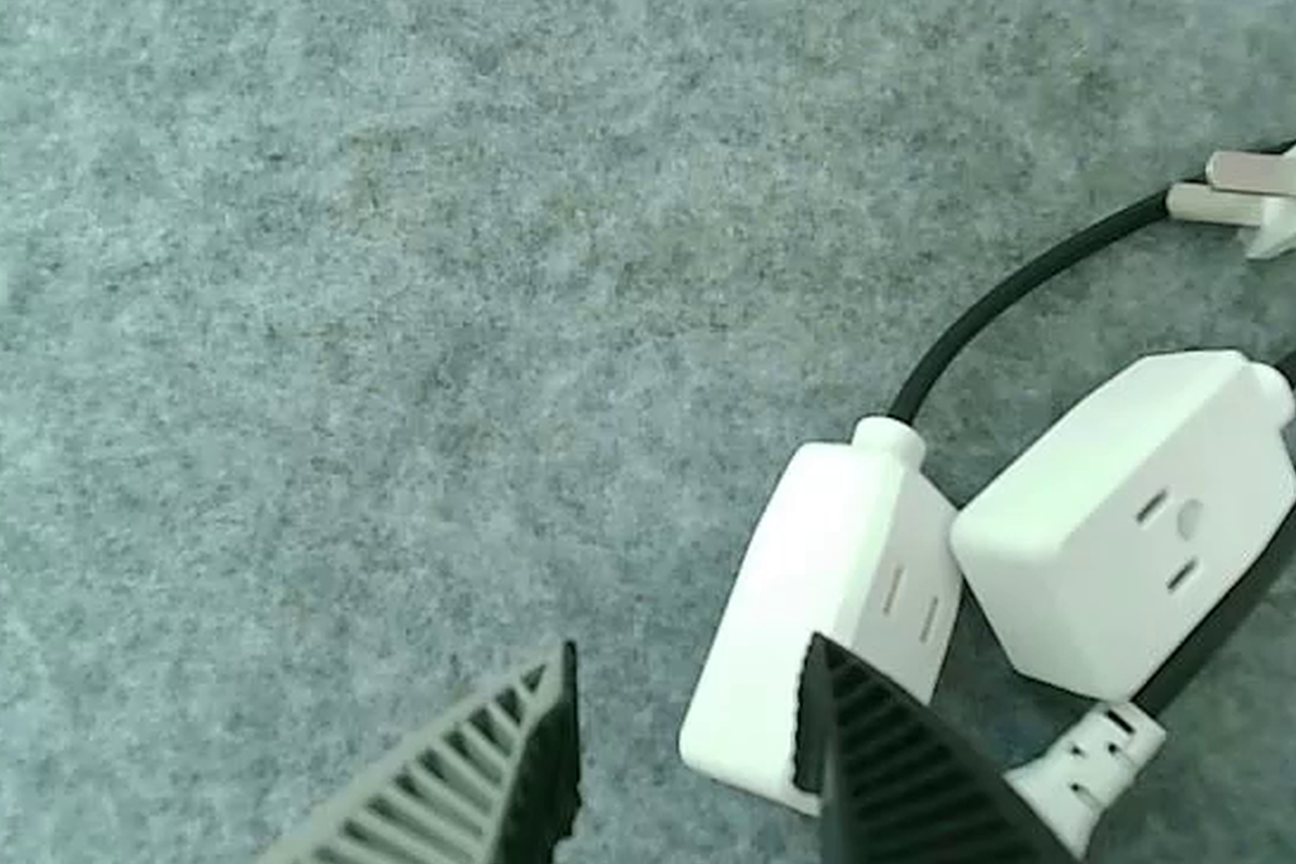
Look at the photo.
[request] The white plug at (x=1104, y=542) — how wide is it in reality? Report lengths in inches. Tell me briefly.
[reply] Around 1.3 inches, I'd say.
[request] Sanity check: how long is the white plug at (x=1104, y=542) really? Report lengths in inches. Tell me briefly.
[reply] Roughly 2.2 inches at its longest.
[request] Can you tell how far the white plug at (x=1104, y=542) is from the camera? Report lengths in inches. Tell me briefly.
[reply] About 5.7 inches from the camera.
